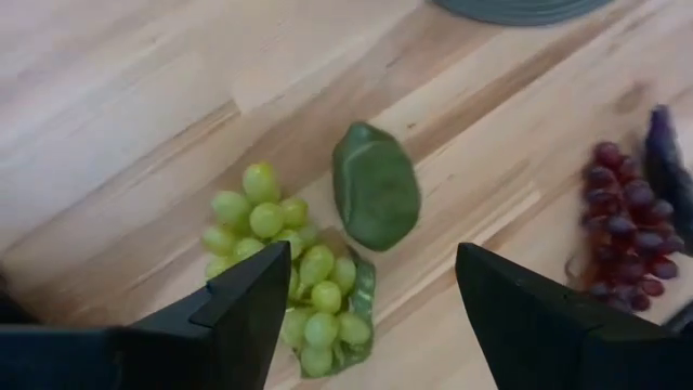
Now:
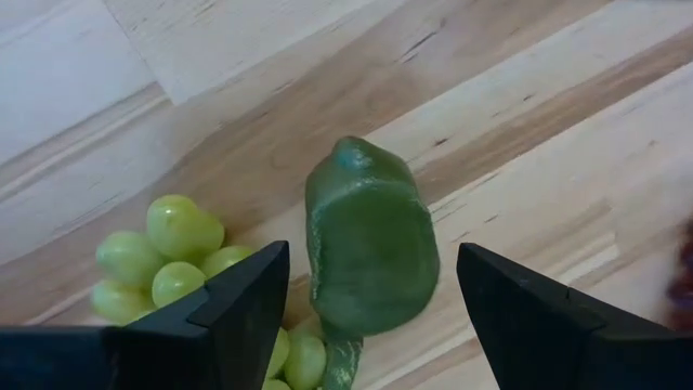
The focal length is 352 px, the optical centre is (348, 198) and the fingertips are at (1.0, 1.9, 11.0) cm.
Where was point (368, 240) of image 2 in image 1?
[378, 177]
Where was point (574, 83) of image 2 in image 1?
[487, 83]
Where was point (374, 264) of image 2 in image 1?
[381, 196]
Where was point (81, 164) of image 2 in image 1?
[186, 156]
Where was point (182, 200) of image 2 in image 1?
[262, 167]
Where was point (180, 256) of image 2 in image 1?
[267, 199]
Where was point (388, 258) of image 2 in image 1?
[389, 189]
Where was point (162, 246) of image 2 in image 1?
[254, 195]
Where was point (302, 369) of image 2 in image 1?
[342, 276]
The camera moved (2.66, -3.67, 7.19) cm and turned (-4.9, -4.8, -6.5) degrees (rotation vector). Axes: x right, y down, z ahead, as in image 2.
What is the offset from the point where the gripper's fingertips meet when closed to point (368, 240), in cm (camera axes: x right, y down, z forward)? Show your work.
Same point in image 1: (378, 177)
Lens distortion: small
Without the rotation = (378, 177) rotated by (4.9, 4.8, 6.5) degrees = (412, 152)
Parallax in y = 152 − 240 = -88 px
Pixels from centre = 152 − 198 = -46 px
Depth = (focal length × move down − pixels from centre × move ahead) / parallax = (352 × (-3.67) − (-46) × 7.19) / (-88) = (-1291.84 − (-330.74)) / (-88) = -961.1 / (-88) = 10.9 cm
Right of the camera = (x − centre x) × depth / focal length = (368 − 348) × 10.9 / 352 = 0.6 cm
Down from the camera = (y − centre y) × depth / focal length = (240 − 198) × 10.9 / 352 = 1.3 cm
From the fingertips = (right, down, depth) − fingertips = (0.6, 1.3, 10.9) − (1.0, 1.9, 11.0) = (-0.4, -0.6, -0.1) cm
Would closing now pinch that exact spot? yes
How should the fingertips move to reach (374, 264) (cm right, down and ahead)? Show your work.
Same point in image 1: (381, 196)
Lens distortion: small
Without the rotation = (381, 196) rotated by (4.9, 4.8, 6.5) degrees = (413, 171)
Parallax in y = 171 − 264 = -93 px
Pixels from centre = 171 − 198 = -27 px
Depth = (focal length × move down − pixels from centre × move ahead) / parallax = (352 × (-3.67) − (-27) × 7.19) / (-93) = (-1291.84 − (-194.13)) / (-93) = -1097.71 / (-93) = 11.8 cm
Right of the camera = (x − centre x) × depth / focal length = (374 − 348) × 11.8 / 352 = 0.9 cm
Down from the camera = (y − centre y) × depth / focal length = (264 − 198) × 11.8 / 352 = 2.2 cm
From the fingertips = (right, down, depth) − fingertips = (0.9, 2.2, 11.8) − (1.0, 1.9, 11.0) = (-0.1, 0.3, 0.8) cm
Would closing now pinch that exact spot? maybe
